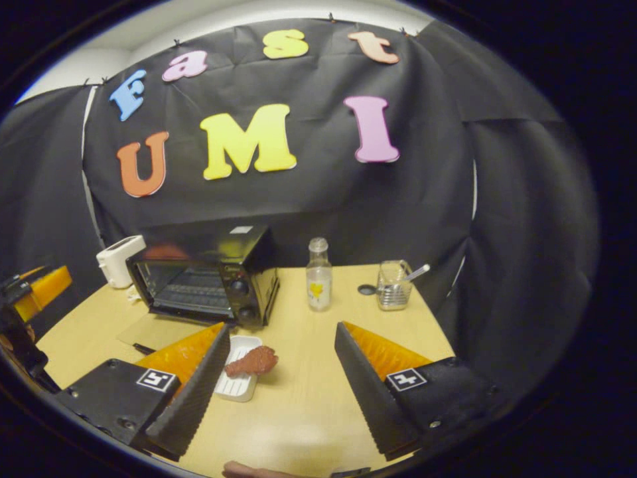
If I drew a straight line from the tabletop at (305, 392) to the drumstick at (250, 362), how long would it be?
The distance of the tabletop at (305, 392) from the drumstick at (250, 362) is about 5 in.
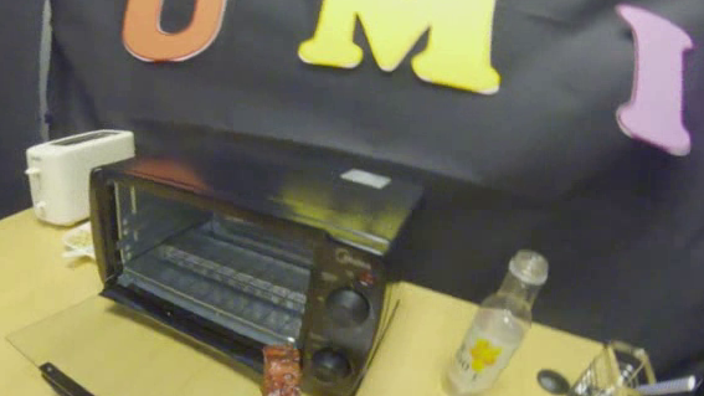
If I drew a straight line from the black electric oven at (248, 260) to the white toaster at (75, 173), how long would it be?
The distance of the black electric oven at (248, 260) from the white toaster at (75, 173) is about 16 in.
